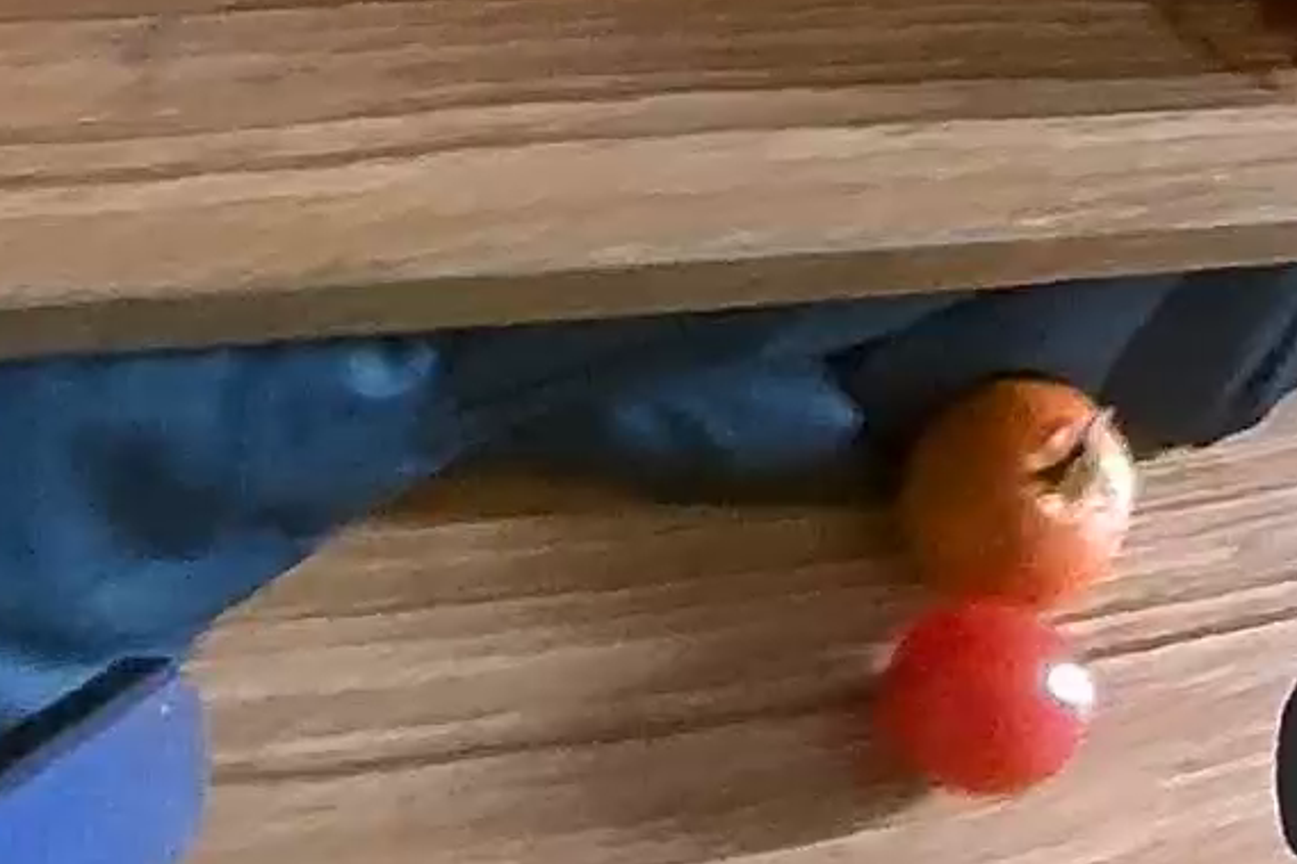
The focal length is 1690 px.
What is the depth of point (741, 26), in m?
0.166
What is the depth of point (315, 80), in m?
0.151
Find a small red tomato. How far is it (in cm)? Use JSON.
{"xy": [985, 705], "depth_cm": 19.2}
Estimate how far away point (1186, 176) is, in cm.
17.4
